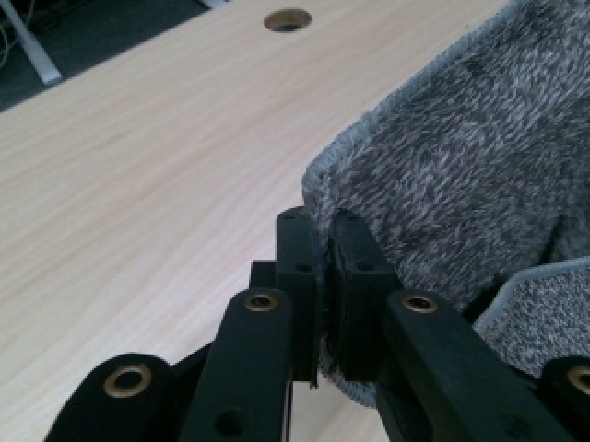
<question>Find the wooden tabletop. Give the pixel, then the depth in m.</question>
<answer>(102, 194), 0.29 metres</answer>
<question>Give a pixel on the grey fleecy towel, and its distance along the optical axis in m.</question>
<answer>(502, 166), 0.17 metres</answer>
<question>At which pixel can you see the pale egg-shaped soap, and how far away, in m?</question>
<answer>No pale egg-shaped soap in view, so I can't say.</answer>
